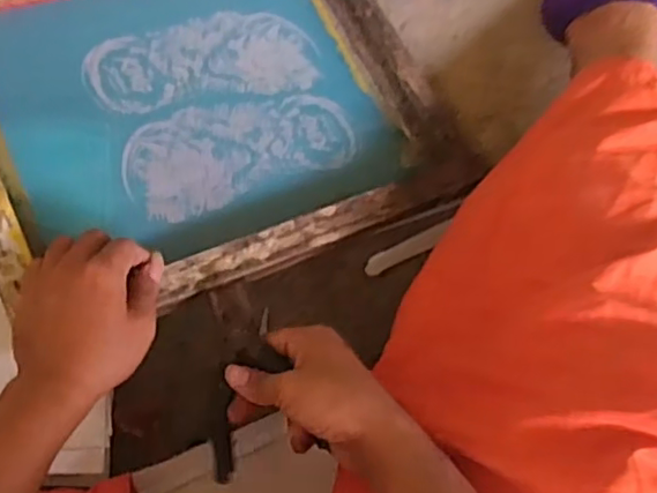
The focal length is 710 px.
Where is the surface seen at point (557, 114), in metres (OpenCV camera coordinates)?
(0.202, -0.119, 0.664)

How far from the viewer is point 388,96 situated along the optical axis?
74.1 centimetres

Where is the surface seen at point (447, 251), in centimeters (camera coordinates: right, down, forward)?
(9.9, 0.4, 62.2)

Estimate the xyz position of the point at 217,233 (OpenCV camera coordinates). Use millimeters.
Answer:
(-102, -11, 626)

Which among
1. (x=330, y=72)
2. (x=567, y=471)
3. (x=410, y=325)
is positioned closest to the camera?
(x=567, y=471)

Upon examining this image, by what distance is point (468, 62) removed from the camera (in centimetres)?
78.2

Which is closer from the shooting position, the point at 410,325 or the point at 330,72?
the point at 410,325

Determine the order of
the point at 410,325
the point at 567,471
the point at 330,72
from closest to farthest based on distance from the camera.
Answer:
the point at 567,471, the point at 410,325, the point at 330,72

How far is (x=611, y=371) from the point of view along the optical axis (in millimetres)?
479

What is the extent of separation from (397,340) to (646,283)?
0.609 feet

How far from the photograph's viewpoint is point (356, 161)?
70.9 cm

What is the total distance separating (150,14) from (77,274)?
32.3cm

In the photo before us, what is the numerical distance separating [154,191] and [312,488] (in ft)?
0.946

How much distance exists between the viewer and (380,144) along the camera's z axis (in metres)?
0.723

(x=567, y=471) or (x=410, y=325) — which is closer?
(x=567, y=471)

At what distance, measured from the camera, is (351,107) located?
2.391 feet

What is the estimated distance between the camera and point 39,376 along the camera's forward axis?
1.450 ft

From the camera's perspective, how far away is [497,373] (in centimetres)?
51.5

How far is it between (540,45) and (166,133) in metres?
0.414

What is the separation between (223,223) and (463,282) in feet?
0.701

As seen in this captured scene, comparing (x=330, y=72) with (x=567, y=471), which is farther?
(x=330, y=72)

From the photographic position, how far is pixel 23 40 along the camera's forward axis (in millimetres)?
619

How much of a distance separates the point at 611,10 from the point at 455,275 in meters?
0.331
